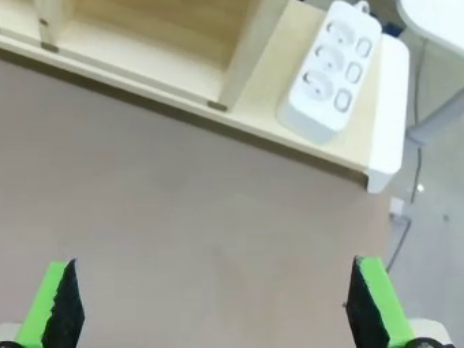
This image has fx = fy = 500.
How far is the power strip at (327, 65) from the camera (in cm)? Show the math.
True size ≈ 7.0 cm
Edge pixels: (306, 55), (362, 83)
Size in pixels = √((362 − 306)² + (83 − 55)²) = 63 px
Depth = focal length × true size / size in pixels = 500 × 7.0 / 63 = 55.6 cm
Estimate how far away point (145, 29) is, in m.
0.527
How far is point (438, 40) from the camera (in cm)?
73.8
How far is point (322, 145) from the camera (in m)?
0.528
